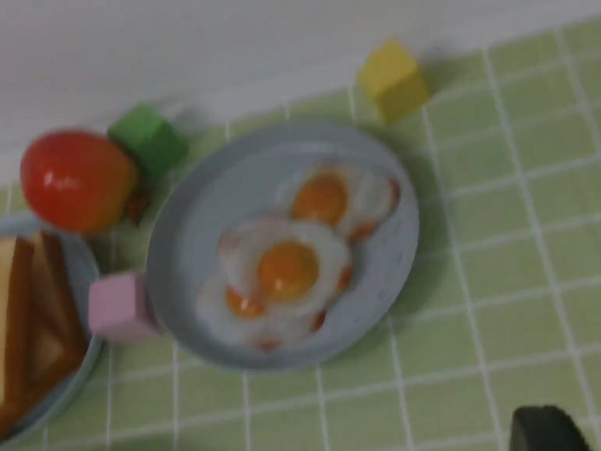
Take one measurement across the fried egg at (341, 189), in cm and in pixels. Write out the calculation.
Real size ≈ 4.5 cm
Edges: (326, 224), (352, 165)
Apparent size = √((352 − 326)² + (224 − 165)²) = 64 px
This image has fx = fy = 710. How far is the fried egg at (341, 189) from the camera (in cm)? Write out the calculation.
Distance from the camera = focal length × real size ÷ apparent size = 710 × 4.5 ÷ 64 = 49.9 cm
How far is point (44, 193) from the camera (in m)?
0.47
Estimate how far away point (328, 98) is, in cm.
51.2
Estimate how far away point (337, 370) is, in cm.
42.1
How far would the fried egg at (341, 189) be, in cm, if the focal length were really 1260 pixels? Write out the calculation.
Distance from the camera = focal length × real size ÷ apparent size = 1260 × 4.5 ÷ 64 = 88.6 cm
